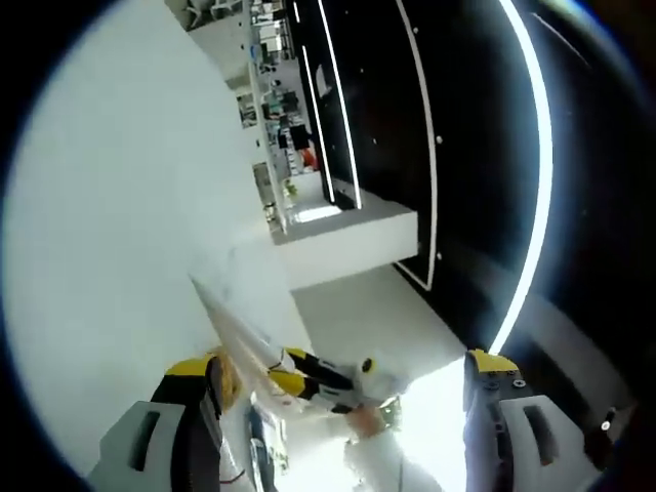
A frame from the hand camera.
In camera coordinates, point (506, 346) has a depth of 1.79 m.
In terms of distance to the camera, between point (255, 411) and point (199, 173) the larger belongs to point (199, 173).
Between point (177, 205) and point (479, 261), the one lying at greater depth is point (479, 261).
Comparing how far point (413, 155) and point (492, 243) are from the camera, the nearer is point (492, 243).
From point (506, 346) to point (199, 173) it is 2.89 m.
